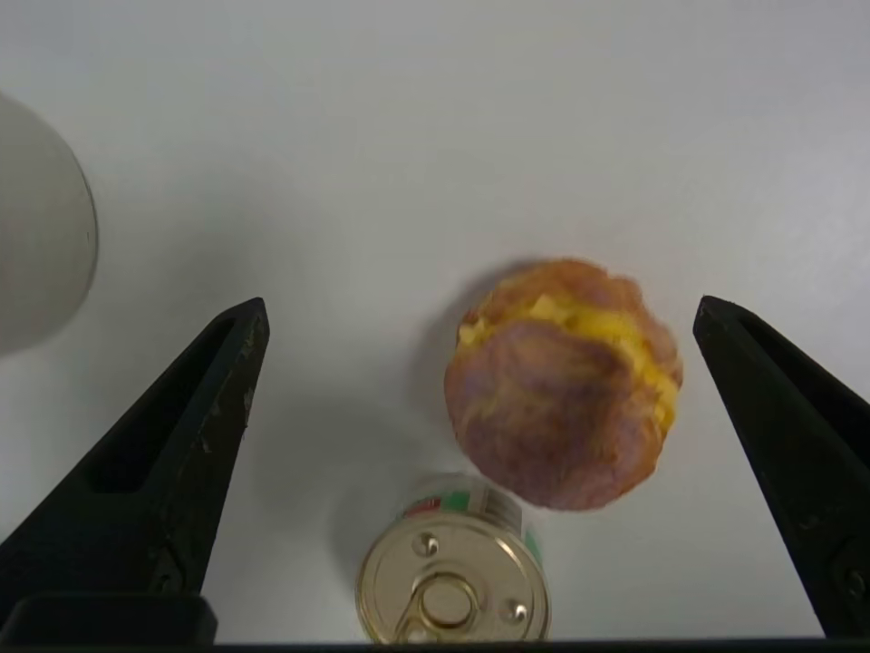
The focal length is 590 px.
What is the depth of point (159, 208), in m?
0.238
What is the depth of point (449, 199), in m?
0.217
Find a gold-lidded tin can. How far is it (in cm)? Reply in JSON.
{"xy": [450, 581], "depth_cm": 19.7}
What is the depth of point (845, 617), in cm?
7.8
